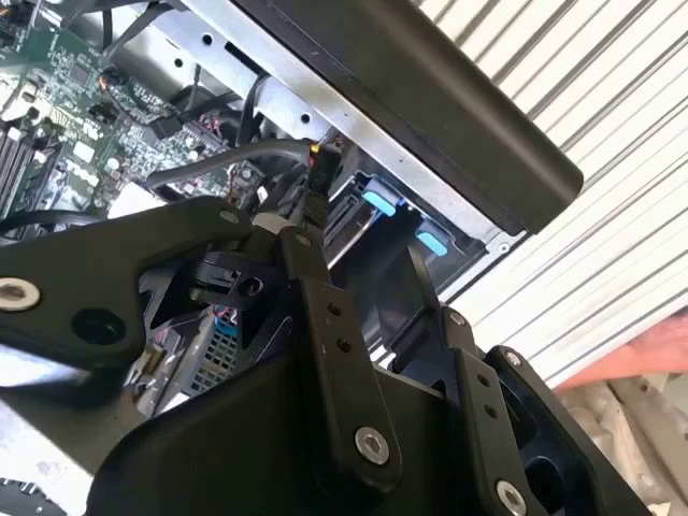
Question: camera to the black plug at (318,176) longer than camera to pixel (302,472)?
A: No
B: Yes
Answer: B

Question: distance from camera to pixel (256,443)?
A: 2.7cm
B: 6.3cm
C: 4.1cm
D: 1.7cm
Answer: B

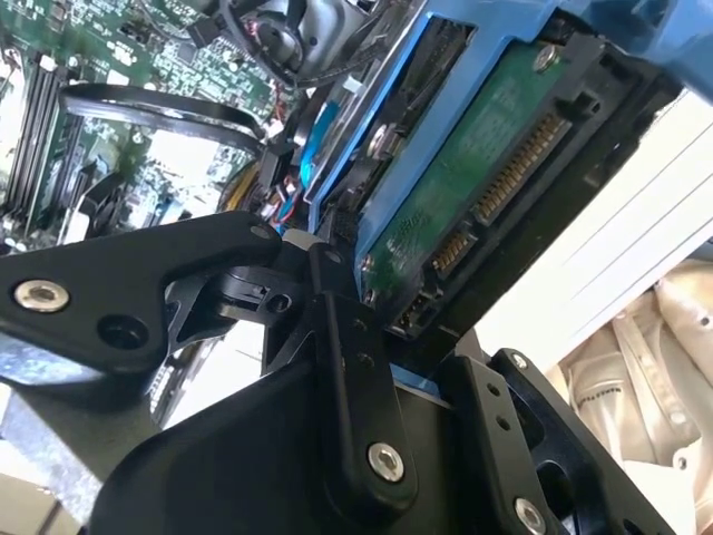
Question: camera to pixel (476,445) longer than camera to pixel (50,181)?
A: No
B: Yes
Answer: A

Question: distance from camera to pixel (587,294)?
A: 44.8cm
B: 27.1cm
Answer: A

